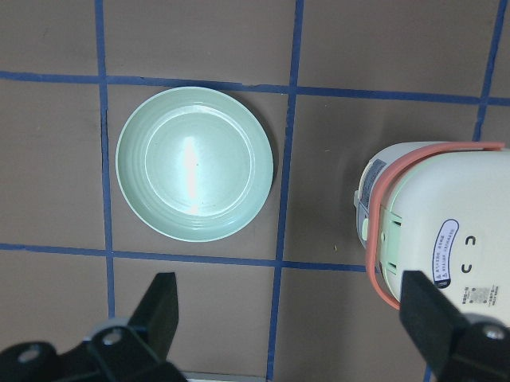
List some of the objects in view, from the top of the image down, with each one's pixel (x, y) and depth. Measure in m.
1. light green plate: [193, 164]; 0.488 m
2. white plastic container: [440, 210]; 0.310 m

